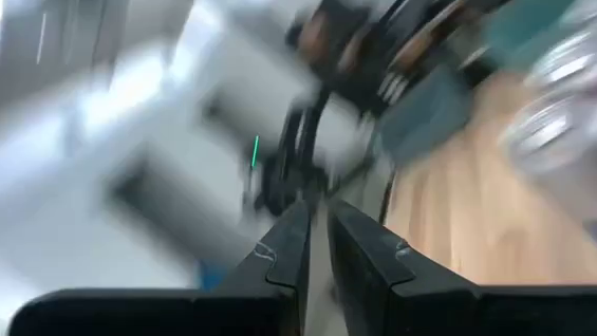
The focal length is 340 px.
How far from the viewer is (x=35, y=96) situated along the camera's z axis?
98.54 inches

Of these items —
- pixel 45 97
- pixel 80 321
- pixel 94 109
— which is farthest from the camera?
pixel 94 109

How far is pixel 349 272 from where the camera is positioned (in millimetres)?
83

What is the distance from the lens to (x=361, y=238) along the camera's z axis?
3.08 inches

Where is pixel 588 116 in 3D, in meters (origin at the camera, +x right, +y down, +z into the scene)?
(0.170, -0.030, 0.202)

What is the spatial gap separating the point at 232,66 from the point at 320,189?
8.284ft

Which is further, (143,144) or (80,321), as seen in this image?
(143,144)

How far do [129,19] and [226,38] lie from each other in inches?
32.04

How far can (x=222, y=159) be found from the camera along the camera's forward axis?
3.194 metres

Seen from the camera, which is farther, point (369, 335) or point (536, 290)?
point (369, 335)

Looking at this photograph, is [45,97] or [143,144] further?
[143,144]

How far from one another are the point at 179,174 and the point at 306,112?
100.66 inches

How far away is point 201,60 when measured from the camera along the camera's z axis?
10.220ft

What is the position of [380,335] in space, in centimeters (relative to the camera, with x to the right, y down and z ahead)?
(1.5, 3.1, 6.5)

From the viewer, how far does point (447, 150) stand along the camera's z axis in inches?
23.88

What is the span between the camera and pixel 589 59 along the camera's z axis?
0.738 feet

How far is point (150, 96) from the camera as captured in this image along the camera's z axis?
3.095 m

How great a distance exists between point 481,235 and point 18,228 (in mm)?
3424

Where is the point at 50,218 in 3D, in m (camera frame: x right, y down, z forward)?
(-2.073, 0.419, 2.820)

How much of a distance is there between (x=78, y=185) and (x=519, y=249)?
11.134ft

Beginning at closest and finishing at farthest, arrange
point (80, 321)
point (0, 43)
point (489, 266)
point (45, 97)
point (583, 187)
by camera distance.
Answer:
point (80, 321) → point (583, 187) → point (489, 266) → point (0, 43) → point (45, 97)

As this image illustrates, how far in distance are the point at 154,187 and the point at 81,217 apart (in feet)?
2.076

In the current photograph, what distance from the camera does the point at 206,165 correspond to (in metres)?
3.180
